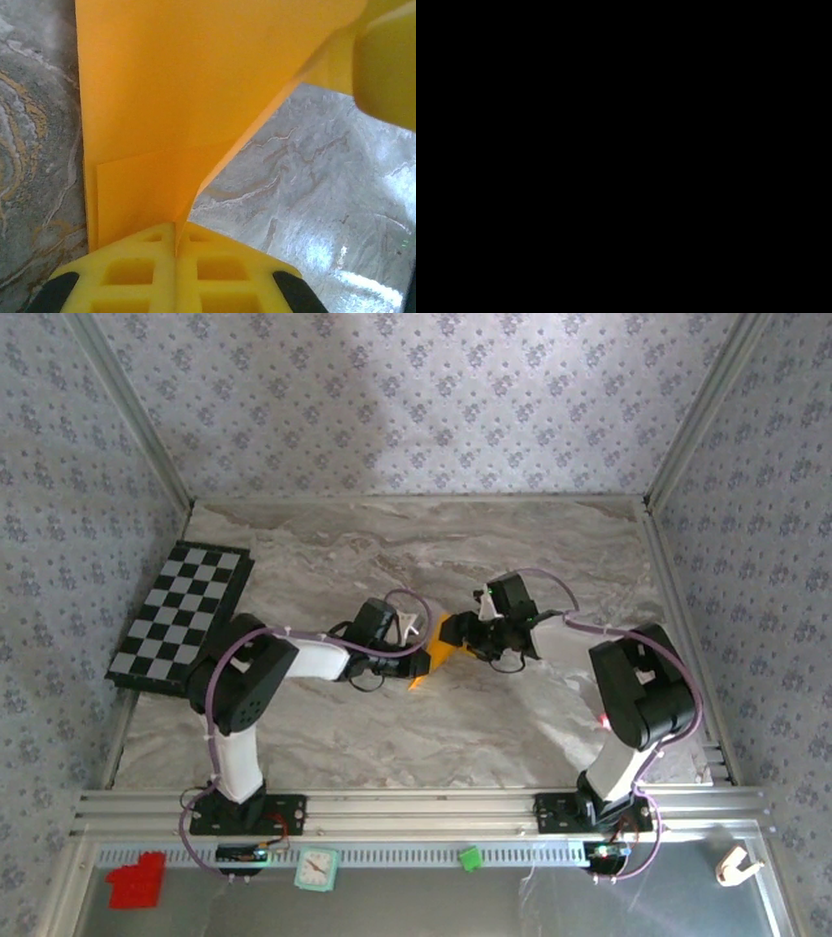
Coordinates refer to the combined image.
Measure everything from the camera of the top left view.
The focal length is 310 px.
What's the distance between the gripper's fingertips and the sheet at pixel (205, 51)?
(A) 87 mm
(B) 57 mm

B

